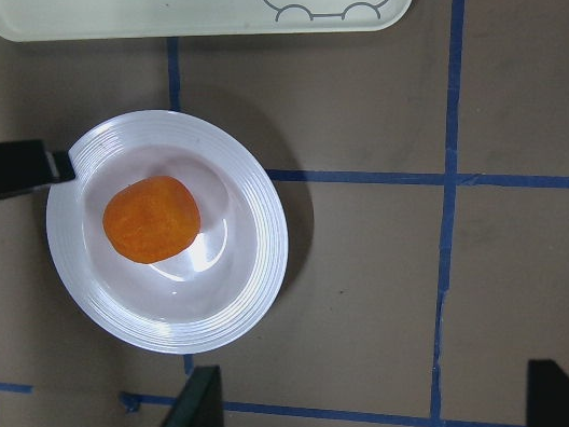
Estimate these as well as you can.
the plate at (194,301) depth = 47 cm
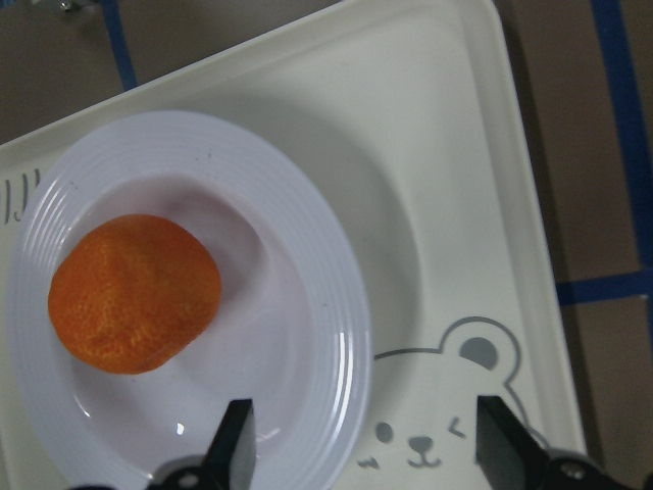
the orange depth = 21 cm
